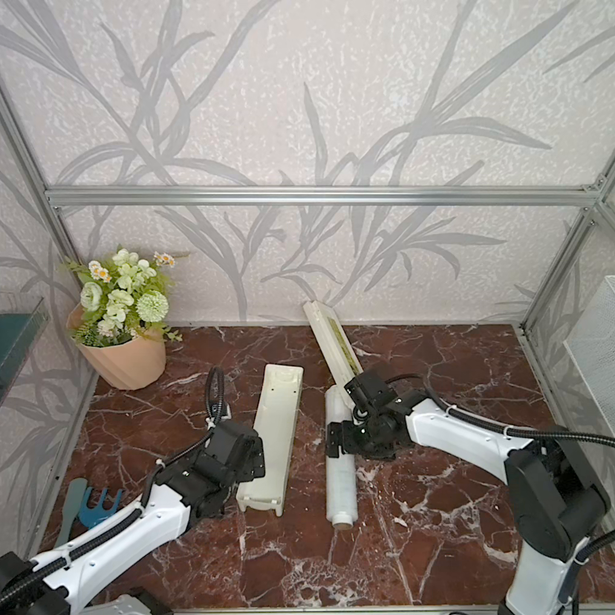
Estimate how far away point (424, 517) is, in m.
0.891
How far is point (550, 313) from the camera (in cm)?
118.5
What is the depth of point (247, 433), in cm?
66.0
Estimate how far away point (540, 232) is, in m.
1.060
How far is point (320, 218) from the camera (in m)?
1.032
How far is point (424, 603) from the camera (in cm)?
79.6
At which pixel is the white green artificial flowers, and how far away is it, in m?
(125, 297), 0.885 m
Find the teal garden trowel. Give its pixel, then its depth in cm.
(78, 489), 91.6 cm
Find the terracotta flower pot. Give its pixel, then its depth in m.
(133, 364), 0.980 m
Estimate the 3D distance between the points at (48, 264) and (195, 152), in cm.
42.8
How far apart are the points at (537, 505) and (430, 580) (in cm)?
41.6
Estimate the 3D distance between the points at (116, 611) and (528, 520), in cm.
53.6
